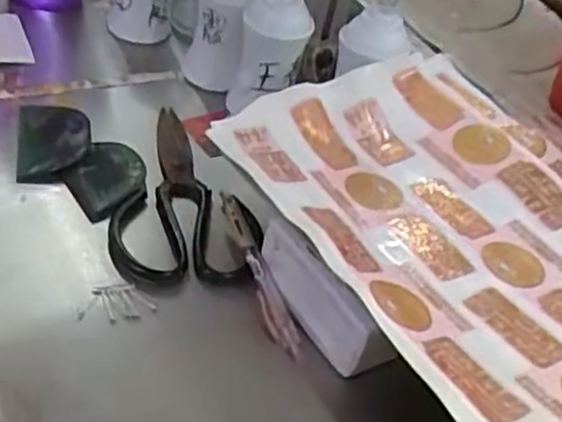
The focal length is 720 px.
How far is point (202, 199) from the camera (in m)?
0.525
